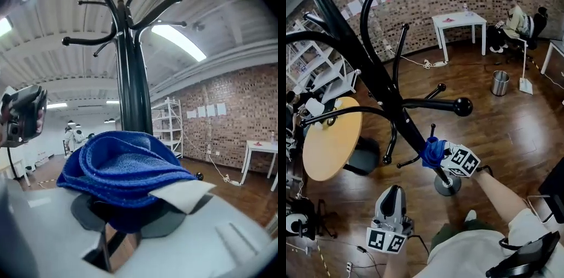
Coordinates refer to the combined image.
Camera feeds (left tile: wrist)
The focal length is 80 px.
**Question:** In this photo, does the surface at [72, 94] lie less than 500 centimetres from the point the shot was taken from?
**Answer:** Yes.

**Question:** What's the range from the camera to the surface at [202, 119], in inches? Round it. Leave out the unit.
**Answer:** 72

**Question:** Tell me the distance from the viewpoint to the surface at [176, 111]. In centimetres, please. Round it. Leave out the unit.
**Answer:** 248

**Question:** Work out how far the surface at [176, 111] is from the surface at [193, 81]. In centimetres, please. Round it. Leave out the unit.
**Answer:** 102

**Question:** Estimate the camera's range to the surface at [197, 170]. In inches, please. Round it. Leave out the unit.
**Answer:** 67

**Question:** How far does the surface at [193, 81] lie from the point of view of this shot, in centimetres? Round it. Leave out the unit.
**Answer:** 175

